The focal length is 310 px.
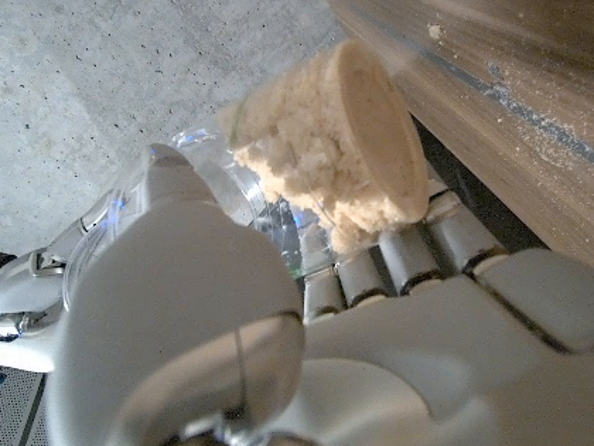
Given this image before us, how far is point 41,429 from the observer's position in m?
1.166

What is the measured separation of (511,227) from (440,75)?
0.259 m

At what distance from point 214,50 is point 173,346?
0.873m

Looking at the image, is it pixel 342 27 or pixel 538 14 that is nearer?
pixel 538 14

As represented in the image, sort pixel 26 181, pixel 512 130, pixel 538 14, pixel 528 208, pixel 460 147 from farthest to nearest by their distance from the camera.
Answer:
pixel 26 181 → pixel 460 147 → pixel 528 208 → pixel 512 130 → pixel 538 14

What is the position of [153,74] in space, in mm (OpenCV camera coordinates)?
(-352, -338, 804)

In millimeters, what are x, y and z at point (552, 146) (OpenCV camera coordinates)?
(208, -57, 243)

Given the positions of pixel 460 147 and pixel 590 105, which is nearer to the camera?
pixel 590 105

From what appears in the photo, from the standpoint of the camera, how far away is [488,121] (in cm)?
32.7

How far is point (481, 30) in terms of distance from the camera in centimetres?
22.9

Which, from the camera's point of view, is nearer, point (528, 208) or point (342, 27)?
point (528, 208)

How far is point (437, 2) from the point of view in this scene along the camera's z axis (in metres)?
0.263

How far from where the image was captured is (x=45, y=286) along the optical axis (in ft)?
0.763

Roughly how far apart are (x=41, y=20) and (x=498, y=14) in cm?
88.7

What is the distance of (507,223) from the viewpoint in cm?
48.4

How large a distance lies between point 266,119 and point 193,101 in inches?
33.12

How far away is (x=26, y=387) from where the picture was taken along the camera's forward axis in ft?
3.965

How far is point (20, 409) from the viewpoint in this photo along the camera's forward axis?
1.158m

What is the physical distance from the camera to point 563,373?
51 millimetres

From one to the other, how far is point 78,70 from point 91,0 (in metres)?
0.146

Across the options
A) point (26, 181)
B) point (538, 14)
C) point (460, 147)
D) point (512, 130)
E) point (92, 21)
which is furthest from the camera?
point (26, 181)

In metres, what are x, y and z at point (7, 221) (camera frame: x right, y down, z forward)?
(-0.827, -0.003, 0.963)

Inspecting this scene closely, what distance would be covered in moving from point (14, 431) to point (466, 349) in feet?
5.112
